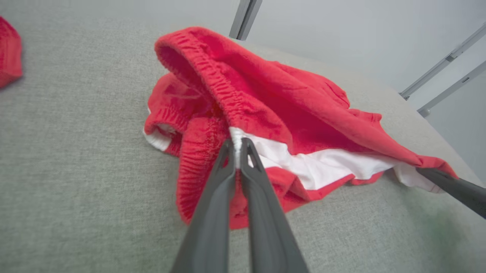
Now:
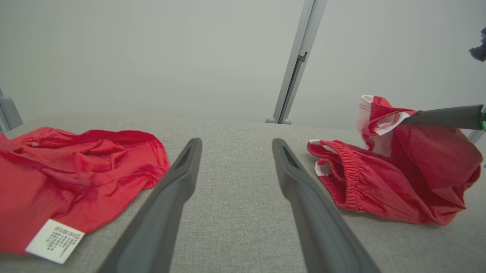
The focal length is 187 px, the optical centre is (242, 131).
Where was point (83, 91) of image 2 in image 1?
out of view
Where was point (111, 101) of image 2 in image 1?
out of view
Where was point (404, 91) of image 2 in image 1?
[375, 28]
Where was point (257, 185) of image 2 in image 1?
hidden
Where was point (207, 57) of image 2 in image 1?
out of view
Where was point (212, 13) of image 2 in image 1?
out of view
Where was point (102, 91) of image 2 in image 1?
out of view
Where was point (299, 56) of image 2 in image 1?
out of view
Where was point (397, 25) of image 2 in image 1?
out of view
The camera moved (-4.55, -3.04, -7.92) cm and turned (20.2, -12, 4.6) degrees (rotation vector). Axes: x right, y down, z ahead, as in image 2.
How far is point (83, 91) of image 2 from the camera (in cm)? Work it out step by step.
Same point in image 1: out of view, so can't triangulate
Depth ≈ 62.5 cm
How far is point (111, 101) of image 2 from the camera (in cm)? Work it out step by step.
Same point in image 1: out of view, so can't triangulate
Depth ≈ 65.5 cm
